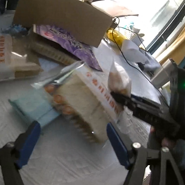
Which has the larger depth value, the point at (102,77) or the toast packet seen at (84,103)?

The point at (102,77).

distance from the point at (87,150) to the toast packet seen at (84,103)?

0.074 m.

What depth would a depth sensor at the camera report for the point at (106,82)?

0.274 m.

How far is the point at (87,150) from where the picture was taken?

0.146 m.

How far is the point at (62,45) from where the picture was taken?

0.185 m.

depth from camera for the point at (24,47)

0.156 m.

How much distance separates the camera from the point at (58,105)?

0.127 m.

